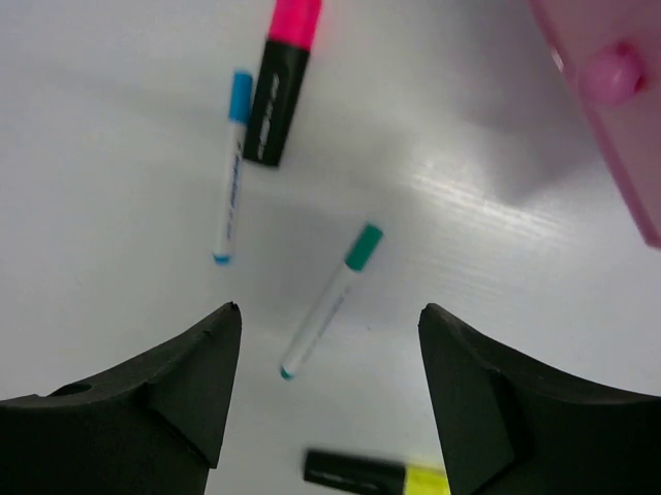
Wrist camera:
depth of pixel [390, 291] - 27 cm.
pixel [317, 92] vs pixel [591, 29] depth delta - 11 cm.
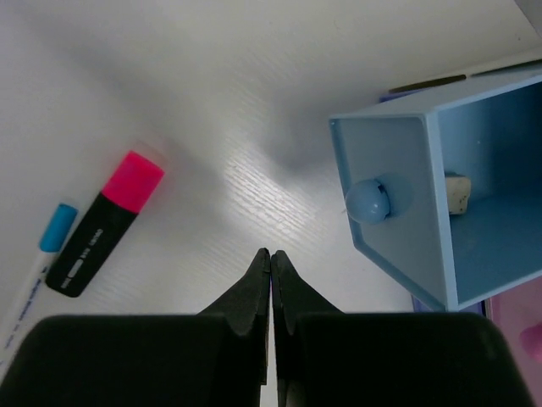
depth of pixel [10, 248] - 21 cm.
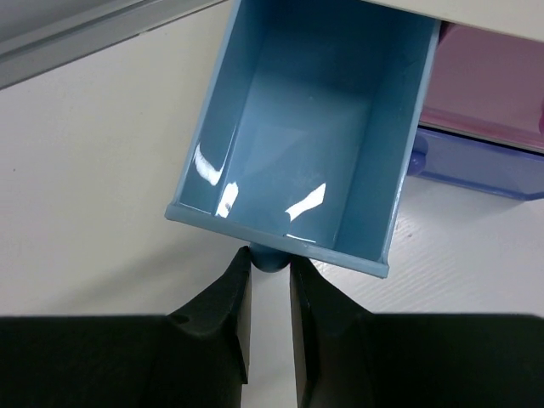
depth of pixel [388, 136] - 14 cm.
